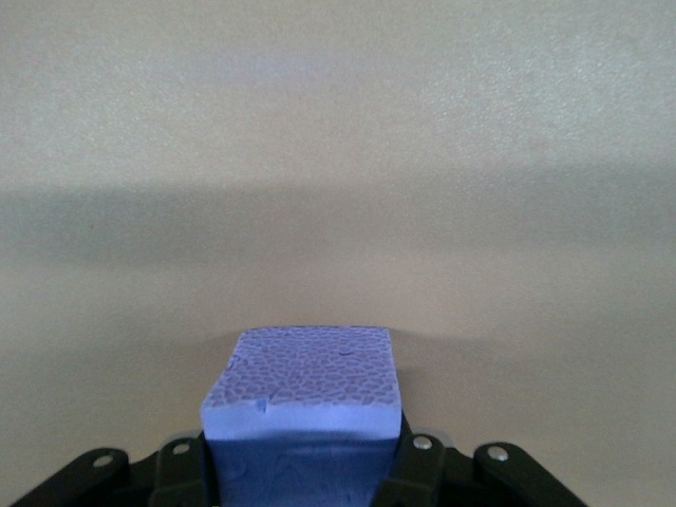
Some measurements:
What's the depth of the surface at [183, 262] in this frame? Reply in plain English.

The estimated depth of the surface at [183, 262] from the camera is 16.5 cm.

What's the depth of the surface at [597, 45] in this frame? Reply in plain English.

The estimated depth of the surface at [597, 45] from the camera is 14.2 cm.

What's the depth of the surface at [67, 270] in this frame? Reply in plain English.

The estimated depth of the surface at [67, 270] from the camera is 16.7 cm.

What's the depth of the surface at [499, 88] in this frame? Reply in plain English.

The estimated depth of the surface at [499, 88] from the camera is 14.6 cm.

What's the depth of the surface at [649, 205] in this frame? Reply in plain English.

The estimated depth of the surface at [649, 205] from the camera is 15.4 cm.

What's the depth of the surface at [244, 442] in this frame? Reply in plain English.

The estimated depth of the surface at [244, 442] from the camera is 11.6 cm.

